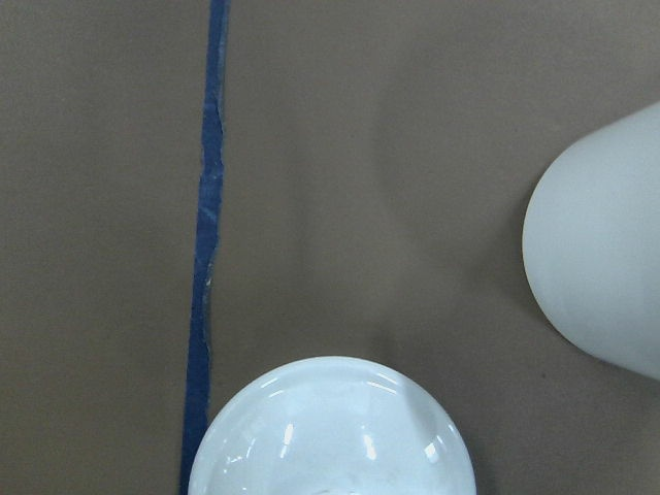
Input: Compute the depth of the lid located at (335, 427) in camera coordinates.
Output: 7.0 in from the camera.
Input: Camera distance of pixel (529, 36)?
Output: It's about 7.8 in away.
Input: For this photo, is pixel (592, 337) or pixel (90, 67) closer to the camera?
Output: Going with pixel (592, 337).
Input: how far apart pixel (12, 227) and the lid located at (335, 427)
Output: About 6.0 in apart.
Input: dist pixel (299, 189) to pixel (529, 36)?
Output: ~4.5 in
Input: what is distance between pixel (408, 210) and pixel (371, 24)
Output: Straight line: 3.1 in.
